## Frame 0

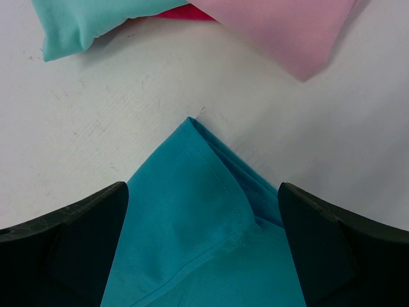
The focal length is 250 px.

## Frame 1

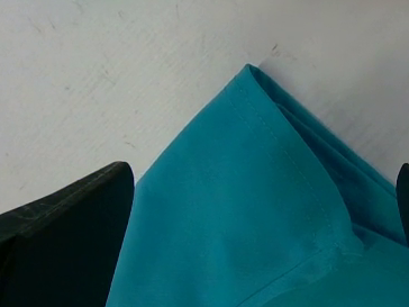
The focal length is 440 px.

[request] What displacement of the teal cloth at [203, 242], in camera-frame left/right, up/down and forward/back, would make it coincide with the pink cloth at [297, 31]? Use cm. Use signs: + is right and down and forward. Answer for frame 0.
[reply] [+6.2, -15.1, -3.6]
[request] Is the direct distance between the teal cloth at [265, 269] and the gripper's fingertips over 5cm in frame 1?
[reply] yep
